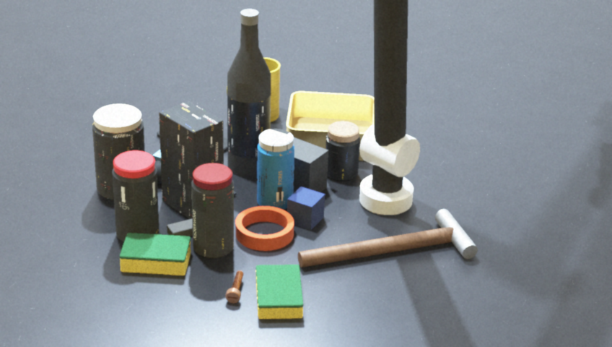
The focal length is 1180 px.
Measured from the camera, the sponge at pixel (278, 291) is 5.8 ft away.
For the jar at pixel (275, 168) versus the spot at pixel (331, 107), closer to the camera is the jar at pixel (275, 168).
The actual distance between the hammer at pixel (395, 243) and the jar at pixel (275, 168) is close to 0.8 ft.
